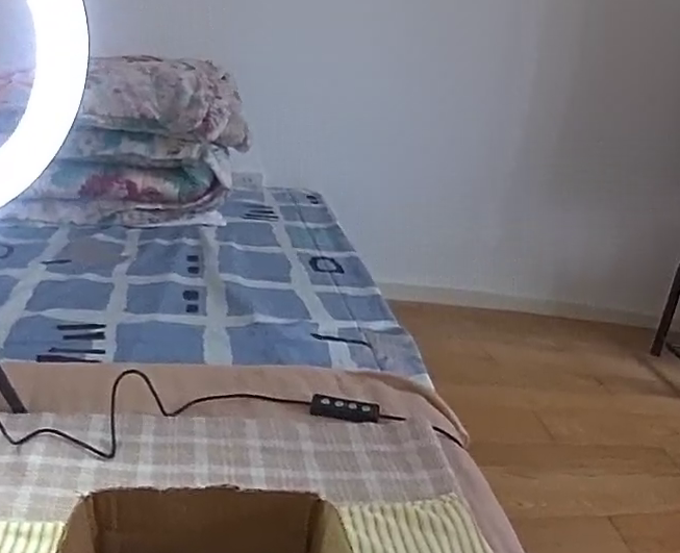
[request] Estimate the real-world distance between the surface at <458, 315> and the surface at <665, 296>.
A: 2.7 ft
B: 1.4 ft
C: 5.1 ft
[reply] A
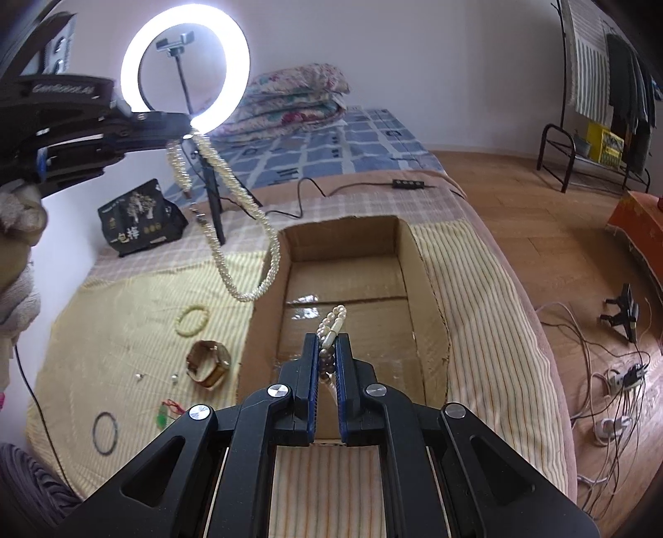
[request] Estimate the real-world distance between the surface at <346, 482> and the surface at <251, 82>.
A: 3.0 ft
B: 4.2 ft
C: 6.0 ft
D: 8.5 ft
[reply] B
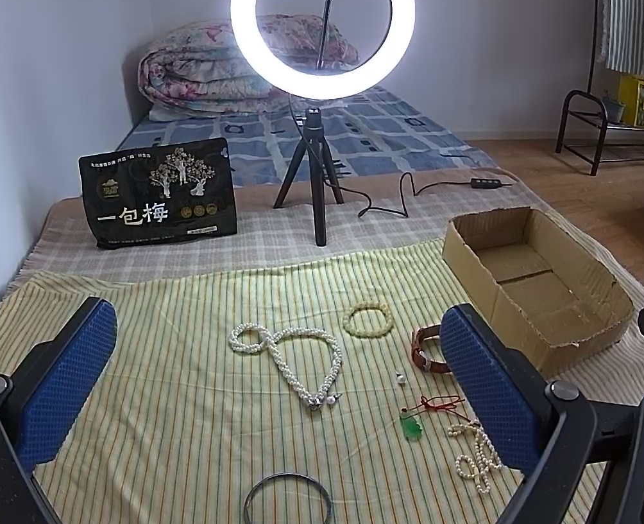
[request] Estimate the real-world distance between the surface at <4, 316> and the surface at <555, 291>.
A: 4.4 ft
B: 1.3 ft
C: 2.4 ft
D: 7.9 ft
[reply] C
